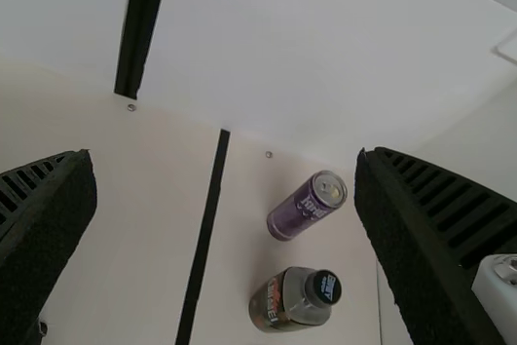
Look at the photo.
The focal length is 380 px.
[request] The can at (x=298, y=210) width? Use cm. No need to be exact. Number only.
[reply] 5
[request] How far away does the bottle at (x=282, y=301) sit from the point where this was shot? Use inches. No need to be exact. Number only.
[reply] 18
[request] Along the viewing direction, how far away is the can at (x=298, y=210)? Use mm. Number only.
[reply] 546
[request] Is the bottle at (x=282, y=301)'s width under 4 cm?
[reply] no
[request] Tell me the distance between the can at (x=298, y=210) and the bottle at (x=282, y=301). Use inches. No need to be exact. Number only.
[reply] 5
